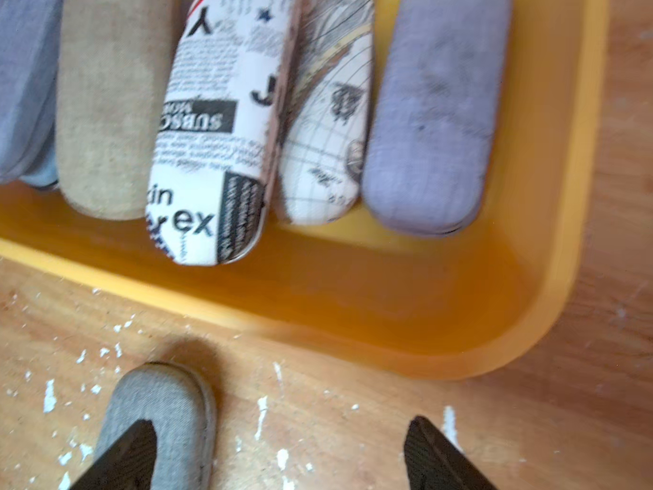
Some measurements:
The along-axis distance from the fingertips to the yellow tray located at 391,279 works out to 4.0 in.
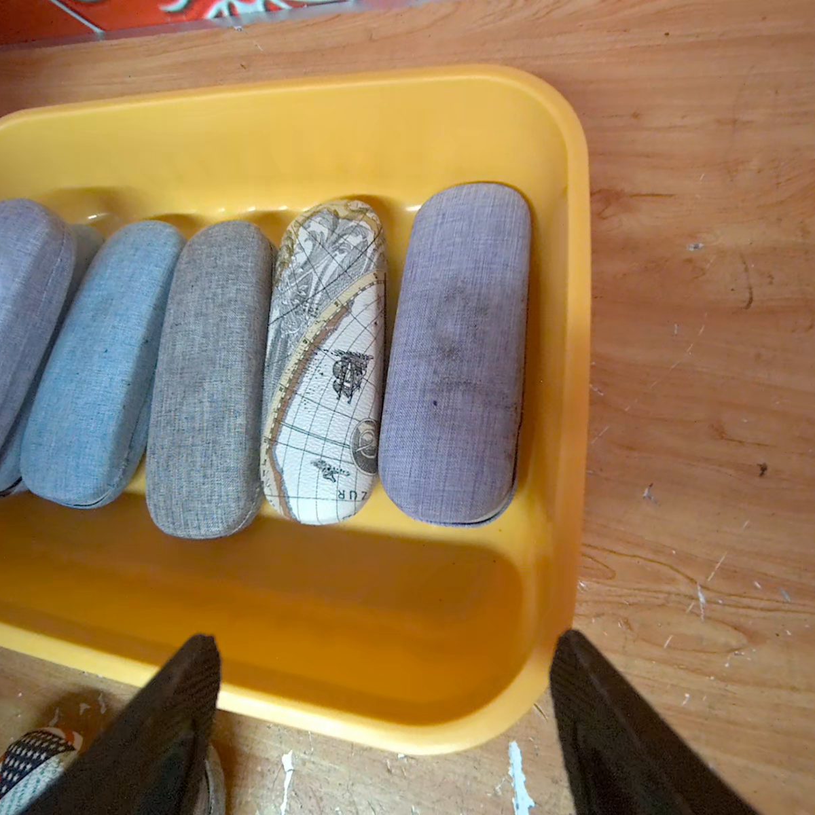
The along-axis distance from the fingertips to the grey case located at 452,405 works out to 4.4 in.
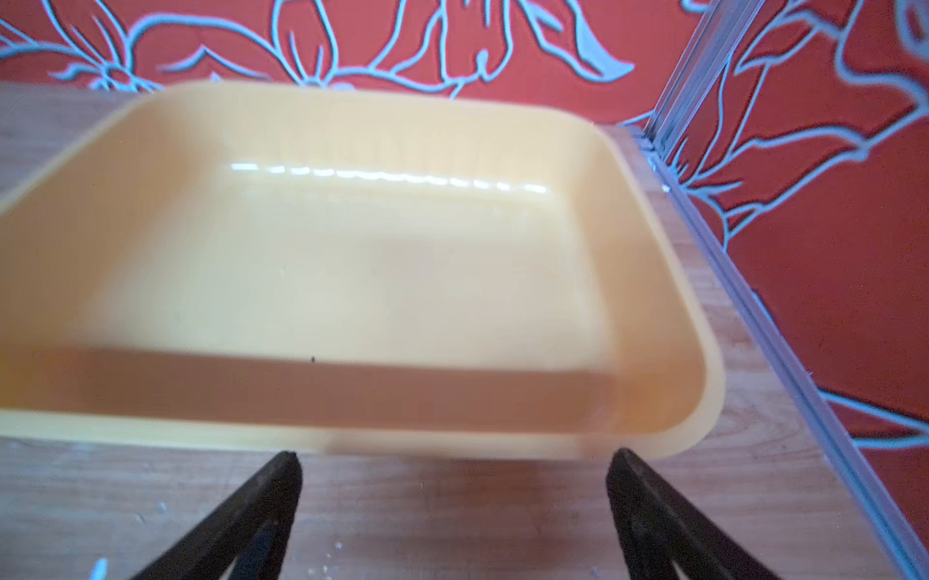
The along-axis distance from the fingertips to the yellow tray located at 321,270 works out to 6.2 in.
